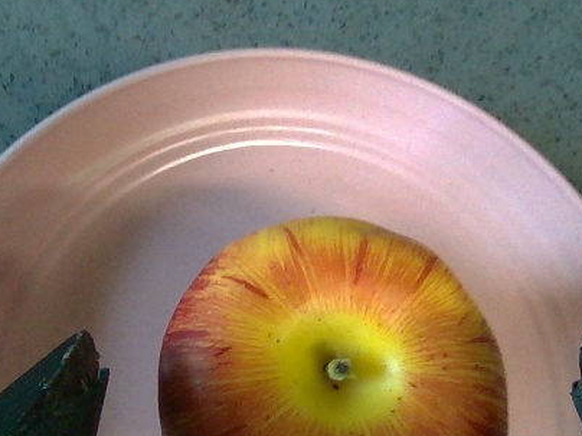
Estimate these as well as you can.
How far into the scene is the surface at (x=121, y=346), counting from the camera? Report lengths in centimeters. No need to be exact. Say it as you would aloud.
Sixteen centimetres.
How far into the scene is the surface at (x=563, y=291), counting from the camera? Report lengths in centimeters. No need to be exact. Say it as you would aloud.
Seventeen centimetres.
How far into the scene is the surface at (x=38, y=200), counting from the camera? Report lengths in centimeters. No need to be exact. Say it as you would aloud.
Fifteen centimetres.
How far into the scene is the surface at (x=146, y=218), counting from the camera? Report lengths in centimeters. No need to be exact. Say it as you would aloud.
Seventeen centimetres.
